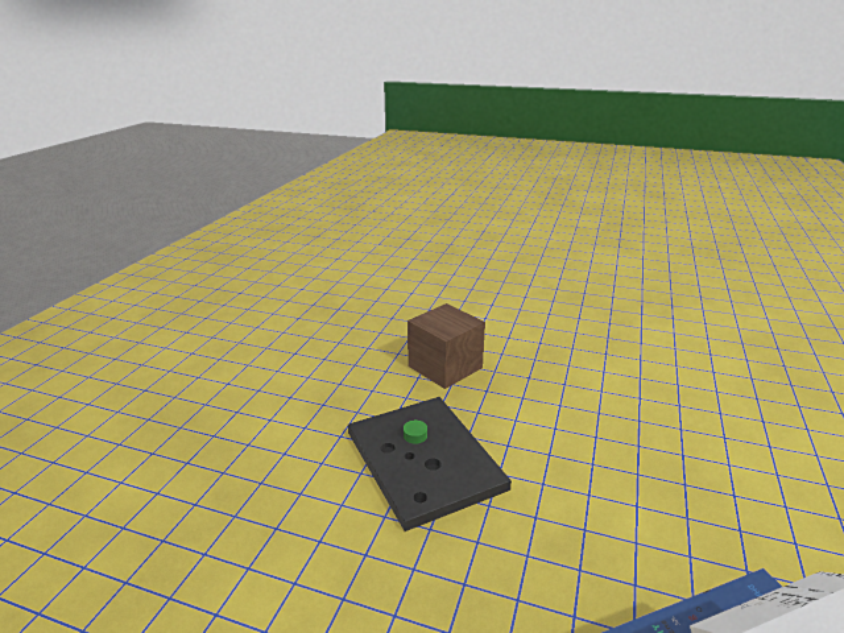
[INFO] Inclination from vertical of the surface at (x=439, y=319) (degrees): 90°
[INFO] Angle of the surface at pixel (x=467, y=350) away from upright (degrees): 0°
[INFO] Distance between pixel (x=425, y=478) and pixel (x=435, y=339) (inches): 5 inches
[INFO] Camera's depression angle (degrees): 29°
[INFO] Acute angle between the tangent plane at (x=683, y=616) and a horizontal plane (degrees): 0°
